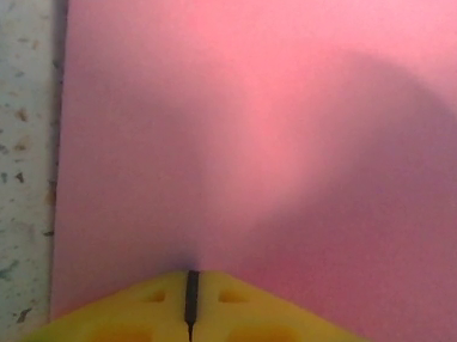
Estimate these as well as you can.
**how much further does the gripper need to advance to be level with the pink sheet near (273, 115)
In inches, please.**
0.5

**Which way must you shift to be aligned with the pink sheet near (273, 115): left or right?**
right

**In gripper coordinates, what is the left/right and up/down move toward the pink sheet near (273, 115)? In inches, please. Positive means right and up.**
0.6, 1.4

